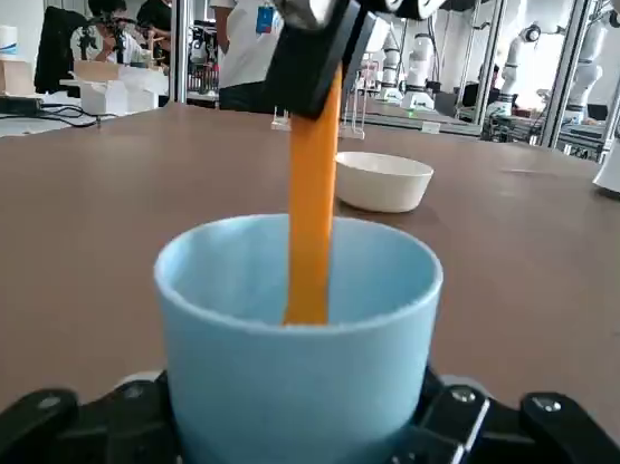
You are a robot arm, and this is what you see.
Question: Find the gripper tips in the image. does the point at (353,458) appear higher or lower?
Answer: Lower

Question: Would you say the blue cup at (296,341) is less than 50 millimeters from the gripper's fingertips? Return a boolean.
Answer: False

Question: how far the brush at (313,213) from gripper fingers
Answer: 0.058 meters

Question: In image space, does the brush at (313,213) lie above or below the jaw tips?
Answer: Above

